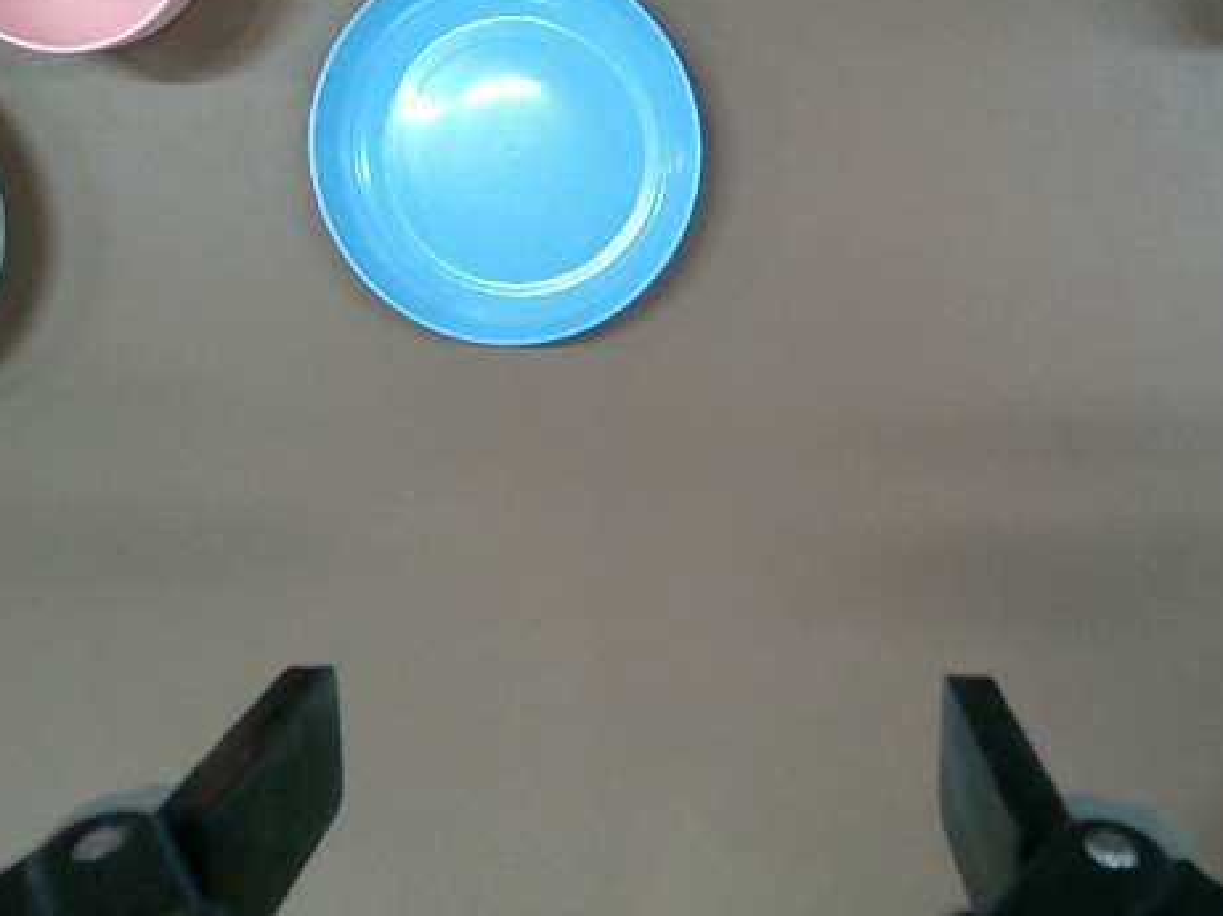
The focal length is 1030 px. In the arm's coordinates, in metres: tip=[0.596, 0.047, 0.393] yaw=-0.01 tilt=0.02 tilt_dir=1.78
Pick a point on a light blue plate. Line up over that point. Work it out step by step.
Light blue plate: pixel (505, 144)
Spot straight below the gripper: (694, 365)
Offset right in the image ≈ -0.097 m
Offset up in the image ≈ 0.119 m
Image right, in the arm's axes = (cos(yaw), sin(yaw)) = (cos(-0.01), sin(-0.01)) = (1.000, -0.010)
Image up, in the arm's axes = (-sin(yaw), cos(yaw)) = (0.010, 1.000)
Move = offset right × image right + offset up × image up = -0.097 × (1.000, -0.010) + 0.119 × (0.010, 1.000) = (-0.096, 0.120) m
New position = tip + move = (0.596, 0.047) + (-0.096, 0.120) = (0.500, 0.167) m
Length of the move = √((-0.096)² + 0.120²) = 0.154 m
Lined up before moving (within 0.02 m)? 0.154 ≥ 0.02, so no
